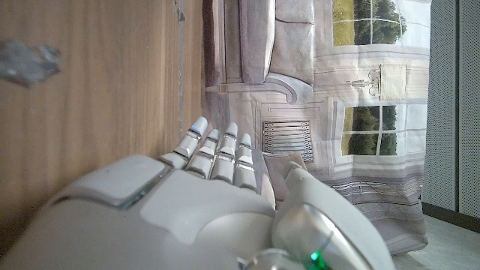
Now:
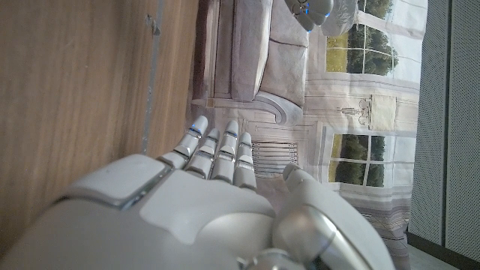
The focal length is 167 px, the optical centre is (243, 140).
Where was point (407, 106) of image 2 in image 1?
[417, 73]
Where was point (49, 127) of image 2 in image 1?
[133, 96]
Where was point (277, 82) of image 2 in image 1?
[286, 62]
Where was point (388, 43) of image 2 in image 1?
[395, 10]
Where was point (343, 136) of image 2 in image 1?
[354, 109]
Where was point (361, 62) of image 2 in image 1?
[368, 33]
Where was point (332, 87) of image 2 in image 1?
[341, 61]
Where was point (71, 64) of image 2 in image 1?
[140, 44]
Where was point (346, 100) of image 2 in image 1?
[356, 73]
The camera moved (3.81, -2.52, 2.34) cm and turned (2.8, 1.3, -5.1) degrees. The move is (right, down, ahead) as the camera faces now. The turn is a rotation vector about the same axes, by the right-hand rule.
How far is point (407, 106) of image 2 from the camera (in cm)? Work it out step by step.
Same point in image 1: (417, 73)
Lens distortion: small, but non-square pixels can throw off triangulation
Depth ≈ 60.5 cm
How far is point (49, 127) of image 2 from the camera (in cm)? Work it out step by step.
Same point in image 1: (133, 96)
Lens distortion: small
Corrected for the turn = (133, 96) rotated by (-2.8, -1.3, 5.1) degrees = (133, 94)
Shift in x = 133 - 49 = 84 px
Pixels from centre = 133 - 243 = -110 px
Depth = (focal length · move right - pixels from centre · move ahead) / shift = (167 · 3.81 - (-110) · 2.34) / 84 = (636.27 - (-257.4)) / 84 = 893.67 / 84 = 10.6 cm
